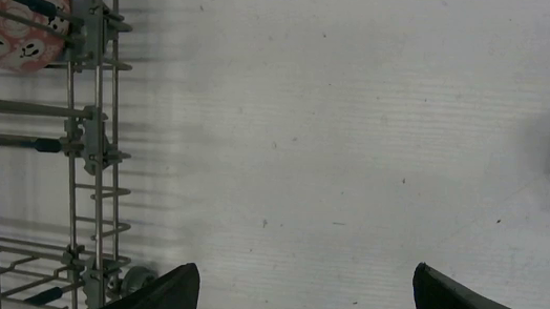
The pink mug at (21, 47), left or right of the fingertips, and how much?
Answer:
204 millimeters left
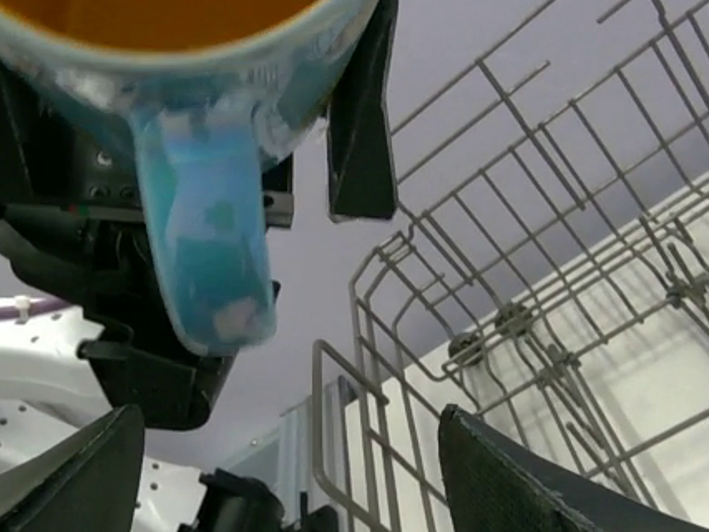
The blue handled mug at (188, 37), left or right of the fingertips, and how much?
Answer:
27 millimeters left
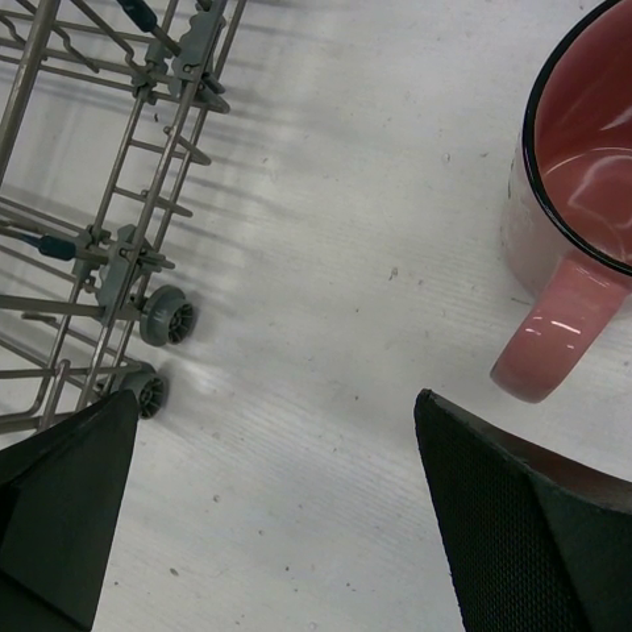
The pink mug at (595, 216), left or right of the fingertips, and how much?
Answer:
149 millimeters right
